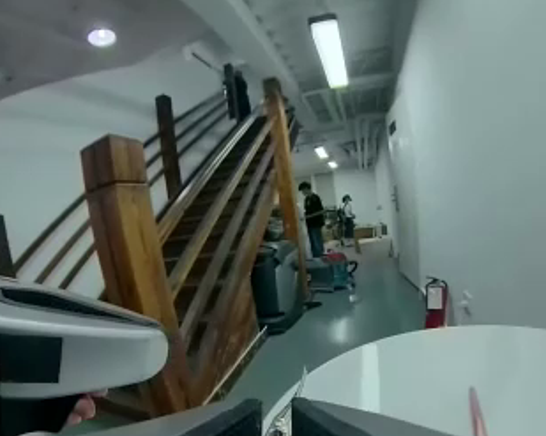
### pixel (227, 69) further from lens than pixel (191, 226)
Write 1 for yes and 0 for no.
1

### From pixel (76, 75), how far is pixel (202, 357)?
2.83 metres

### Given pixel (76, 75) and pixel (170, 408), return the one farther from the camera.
pixel (76, 75)

